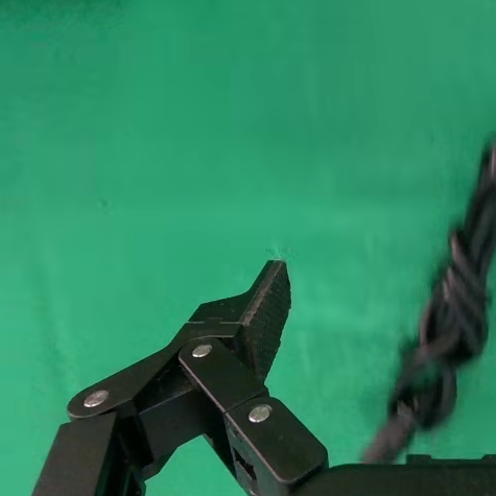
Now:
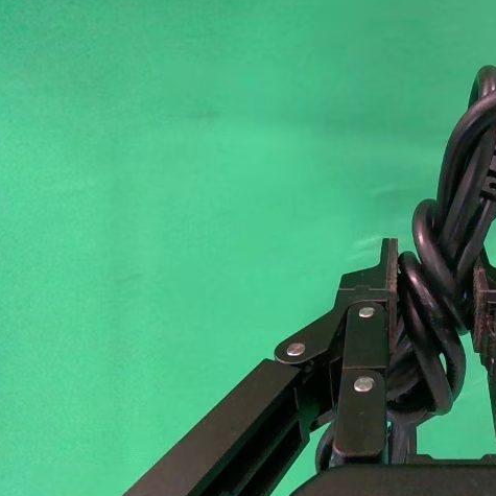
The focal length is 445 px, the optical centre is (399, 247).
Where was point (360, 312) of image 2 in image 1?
on the gripper
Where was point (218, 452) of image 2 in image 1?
on the gripper
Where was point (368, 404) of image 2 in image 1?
on the gripper
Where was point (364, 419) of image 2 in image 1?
on the gripper
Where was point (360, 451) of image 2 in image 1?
on the gripper
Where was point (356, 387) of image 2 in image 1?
on the gripper
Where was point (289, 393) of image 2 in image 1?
on the gripper
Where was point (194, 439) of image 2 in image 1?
on the gripper
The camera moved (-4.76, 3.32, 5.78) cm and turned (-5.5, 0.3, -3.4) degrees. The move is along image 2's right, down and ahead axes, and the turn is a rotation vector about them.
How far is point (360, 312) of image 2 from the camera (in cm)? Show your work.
In image 1: it moves with the camera, so can't triangulate
Estimated depth ≈ 11.6 cm
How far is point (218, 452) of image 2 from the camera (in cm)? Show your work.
In image 1: it moves with the camera, so can't triangulate
Estimated depth ≈ 8.1 cm
